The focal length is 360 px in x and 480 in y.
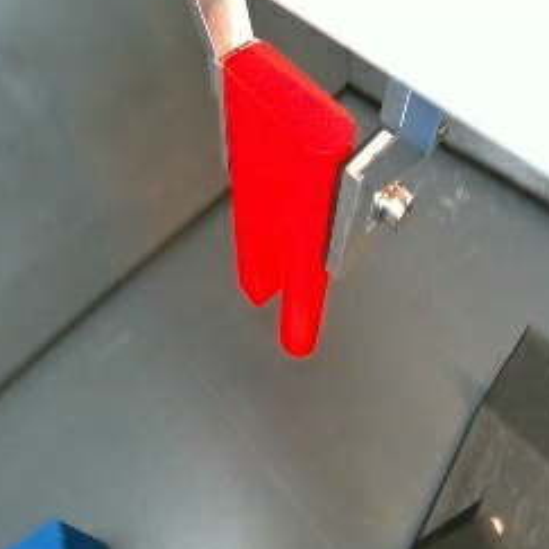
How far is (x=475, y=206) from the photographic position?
0.923 feet

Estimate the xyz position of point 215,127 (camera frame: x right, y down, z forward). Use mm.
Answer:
(-46, -86, 276)

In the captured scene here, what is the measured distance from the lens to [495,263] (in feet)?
0.84

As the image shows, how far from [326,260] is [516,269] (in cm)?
19.1

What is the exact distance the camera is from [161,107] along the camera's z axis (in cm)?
25.3

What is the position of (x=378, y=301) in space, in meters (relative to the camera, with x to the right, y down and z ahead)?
(0.070, 0.014, 0.241)

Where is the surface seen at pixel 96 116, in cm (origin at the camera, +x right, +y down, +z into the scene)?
(-11.9, -7.9, 23.1)

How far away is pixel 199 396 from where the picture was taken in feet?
0.69

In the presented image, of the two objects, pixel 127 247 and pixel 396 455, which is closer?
pixel 396 455

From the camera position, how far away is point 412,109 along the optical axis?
98 mm

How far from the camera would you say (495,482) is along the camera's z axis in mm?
181

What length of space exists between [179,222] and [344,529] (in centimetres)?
18.5

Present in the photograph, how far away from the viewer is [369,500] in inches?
7.25

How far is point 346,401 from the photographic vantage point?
209 millimetres

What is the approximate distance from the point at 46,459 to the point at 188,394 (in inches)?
3.23

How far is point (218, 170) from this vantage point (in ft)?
0.91

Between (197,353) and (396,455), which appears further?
(197,353)

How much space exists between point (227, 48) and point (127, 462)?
0.548 feet

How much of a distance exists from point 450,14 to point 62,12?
244 mm

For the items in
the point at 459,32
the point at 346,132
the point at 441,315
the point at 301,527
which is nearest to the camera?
the point at 459,32

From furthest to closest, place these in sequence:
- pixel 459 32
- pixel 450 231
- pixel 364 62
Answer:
pixel 364 62 → pixel 450 231 → pixel 459 32

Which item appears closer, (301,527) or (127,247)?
(301,527)

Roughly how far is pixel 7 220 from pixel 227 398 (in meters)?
0.15
